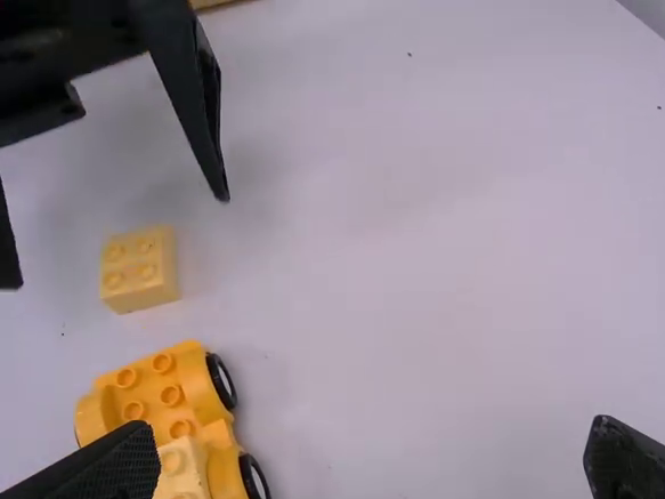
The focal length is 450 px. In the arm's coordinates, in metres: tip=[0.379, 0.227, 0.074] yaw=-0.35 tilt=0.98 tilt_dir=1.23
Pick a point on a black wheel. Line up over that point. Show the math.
Black wheel: pixel (252, 474)
Spot straight below the gripper: (375, 492)
Gap right in the image ≈ -0.050 m
Gap up in the image ≈ 0.006 m
Image right, in the arm's axes = (cos(yaw), sin(yaw)) = (cos(-0.35), sin(-0.35)) = (0.939, -0.343)
Image up, in the arm's axes = (-sin(yaw), cos(yaw)) = (0.343, 0.939)
Move = gap right · image right + gap up · image up = -0.050 · (0.939, -0.343) + 0.006 · (0.343, 0.939) = (-0.045, 0.023) m
Target = tip + move = (0.379, 0.227) + (-0.045, 0.023) = (0.334, 0.250) m
Distance to move = √((-0.045)² + 0.023²) = 0.051 m
Lined up before moving (within 0.02 m)? 0.051 ≥ 0.02, so no
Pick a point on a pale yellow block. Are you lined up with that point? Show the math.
Pale yellow block: pixel (138, 280)
Spot straight below the gripper: (375, 492)
Gap right in the image ≈ -0.117 m
Gap up in the image ≈ 0.095 m
Image right, in the arm's axes = (cos(yaw), sin(yaw)) = (cos(-0.35), sin(-0.35)) = (0.939, -0.343)
Image up, in the arm's axes = (-sin(yaw), cos(yaw)) = (0.343, 0.939)
Move = gap right · image right + gap up · image up = -0.117 · (0.939, -0.343) + 0.095 · (0.343, 0.939) = (-0.077, 0.129) m
Target = tip + move = (0.379, 0.227) + (-0.077, 0.129) = (0.302, 0.356) m
Distance to move = √((-0.077)² + 0.129²) = 0.150 m
Lined up (within 0.02 m)? 0.150 ≥ 0.02, so no
